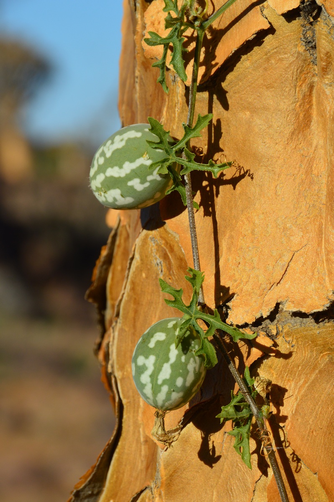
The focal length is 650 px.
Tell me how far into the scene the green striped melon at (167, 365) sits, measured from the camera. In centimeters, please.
33.5
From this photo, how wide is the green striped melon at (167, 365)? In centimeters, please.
3.8
